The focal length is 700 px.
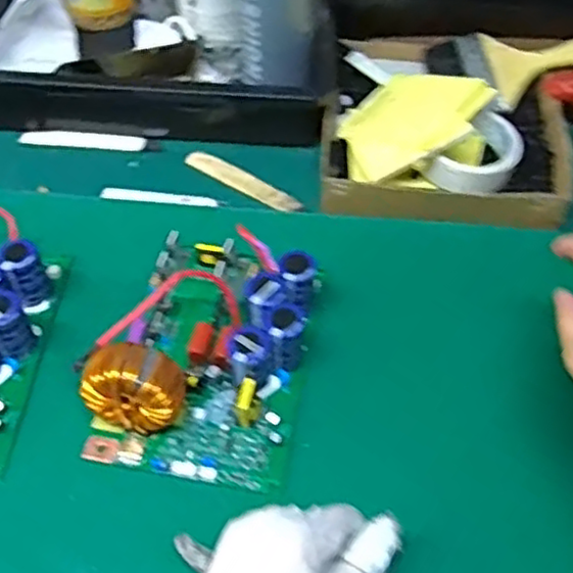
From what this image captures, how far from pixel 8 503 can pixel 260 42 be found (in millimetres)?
446

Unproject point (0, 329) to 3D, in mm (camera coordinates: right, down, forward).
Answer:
(-199, 30, 496)

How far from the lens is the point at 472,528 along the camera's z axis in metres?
0.530

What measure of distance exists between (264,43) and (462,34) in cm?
22.6

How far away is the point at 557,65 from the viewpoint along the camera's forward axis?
27.74 inches

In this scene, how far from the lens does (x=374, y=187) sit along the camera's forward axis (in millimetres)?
609

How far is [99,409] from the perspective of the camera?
474 mm

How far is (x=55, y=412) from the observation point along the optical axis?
1.654 ft

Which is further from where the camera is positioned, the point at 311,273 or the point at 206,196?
the point at 206,196

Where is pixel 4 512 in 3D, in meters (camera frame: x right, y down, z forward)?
(-0.185, 0.148, 0.470)

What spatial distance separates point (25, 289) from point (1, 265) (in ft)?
0.084

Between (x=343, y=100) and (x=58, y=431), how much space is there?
42.5 cm

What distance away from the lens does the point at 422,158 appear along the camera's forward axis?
1.961ft

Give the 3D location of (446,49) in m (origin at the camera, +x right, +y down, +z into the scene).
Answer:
(0.169, -0.250, 0.725)

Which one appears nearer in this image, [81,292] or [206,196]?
[81,292]

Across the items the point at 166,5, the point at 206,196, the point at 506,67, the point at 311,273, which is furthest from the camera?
the point at 166,5

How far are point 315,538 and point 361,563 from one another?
0.102ft

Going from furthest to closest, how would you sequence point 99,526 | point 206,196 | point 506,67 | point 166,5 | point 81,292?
point 166,5 → point 506,67 → point 206,196 → point 81,292 → point 99,526

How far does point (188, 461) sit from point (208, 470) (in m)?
0.015

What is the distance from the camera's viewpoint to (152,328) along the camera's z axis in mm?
538

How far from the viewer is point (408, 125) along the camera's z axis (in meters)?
0.626

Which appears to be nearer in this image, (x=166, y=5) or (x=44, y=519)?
(x=44, y=519)

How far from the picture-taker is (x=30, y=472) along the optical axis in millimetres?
481
